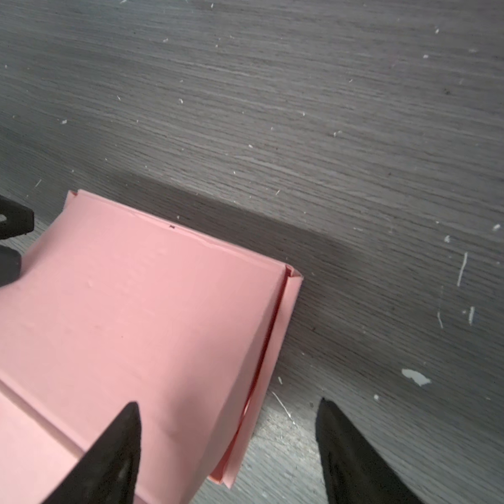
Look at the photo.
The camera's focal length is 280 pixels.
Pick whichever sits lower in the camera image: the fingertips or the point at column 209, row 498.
The point at column 209, row 498.
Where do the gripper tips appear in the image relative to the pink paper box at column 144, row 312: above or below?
Below.
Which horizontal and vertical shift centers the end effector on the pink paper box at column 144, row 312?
4.0 centimeters to the left, then 0.4 centimeters up.
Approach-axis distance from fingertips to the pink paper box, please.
4.7 centimeters.
